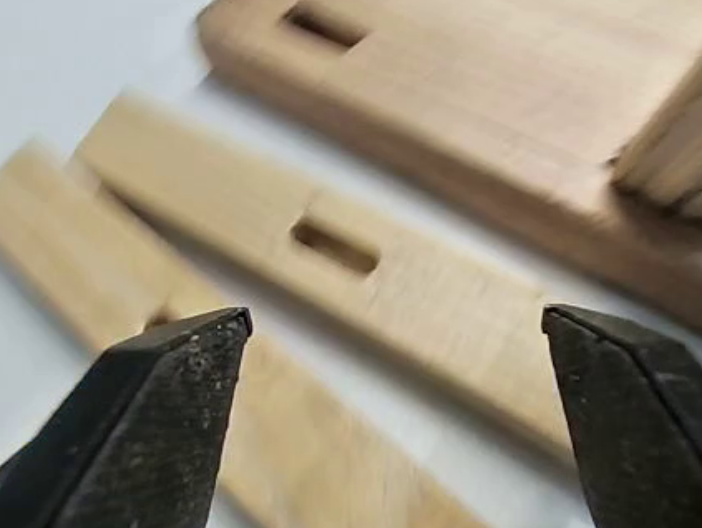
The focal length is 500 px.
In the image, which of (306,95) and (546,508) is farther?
(306,95)

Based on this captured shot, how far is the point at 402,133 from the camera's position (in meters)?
0.171

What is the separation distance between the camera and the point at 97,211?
177 millimetres

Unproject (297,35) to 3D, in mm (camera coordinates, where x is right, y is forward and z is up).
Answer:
(-20, 201, 88)

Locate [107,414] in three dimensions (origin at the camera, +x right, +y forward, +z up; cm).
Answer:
(-2.9, 6.0, -1.8)

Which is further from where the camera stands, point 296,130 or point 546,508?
point 296,130

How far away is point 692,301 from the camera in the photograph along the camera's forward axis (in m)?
0.137

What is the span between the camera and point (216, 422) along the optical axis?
0.283ft

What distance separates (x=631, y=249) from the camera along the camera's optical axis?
0.139m

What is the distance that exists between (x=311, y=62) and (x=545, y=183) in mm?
98

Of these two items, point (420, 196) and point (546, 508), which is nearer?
point (546, 508)

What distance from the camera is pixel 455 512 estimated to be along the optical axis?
114 millimetres

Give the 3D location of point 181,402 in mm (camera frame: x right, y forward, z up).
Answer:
(-24, 73, -20)

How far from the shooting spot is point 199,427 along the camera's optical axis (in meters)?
0.079

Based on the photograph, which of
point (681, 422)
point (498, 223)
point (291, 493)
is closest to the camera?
point (681, 422)

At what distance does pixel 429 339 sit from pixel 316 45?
12.5 centimetres

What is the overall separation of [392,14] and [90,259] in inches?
5.60

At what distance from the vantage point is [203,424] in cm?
8.1

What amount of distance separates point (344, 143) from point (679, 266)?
121 mm

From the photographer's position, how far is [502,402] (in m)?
0.126

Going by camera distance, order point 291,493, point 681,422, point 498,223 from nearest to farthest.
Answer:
1. point 681,422
2. point 291,493
3. point 498,223

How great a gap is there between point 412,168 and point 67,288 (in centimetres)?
11.9

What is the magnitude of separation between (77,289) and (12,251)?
31 mm
